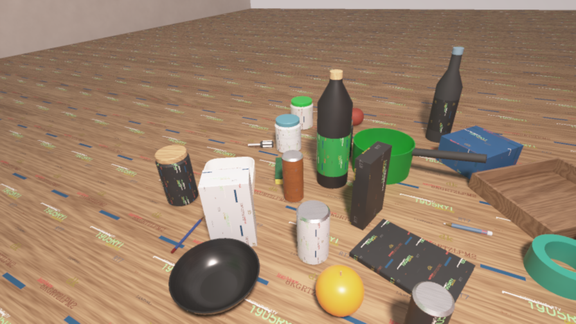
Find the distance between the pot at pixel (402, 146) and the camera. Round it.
92 cm
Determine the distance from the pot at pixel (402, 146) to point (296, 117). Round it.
34 cm
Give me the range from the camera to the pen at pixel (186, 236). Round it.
70 cm
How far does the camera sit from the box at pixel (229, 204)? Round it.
61 cm
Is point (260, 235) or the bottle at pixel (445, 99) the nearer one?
Point (260, 235)
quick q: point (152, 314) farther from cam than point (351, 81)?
No
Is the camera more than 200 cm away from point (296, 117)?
No
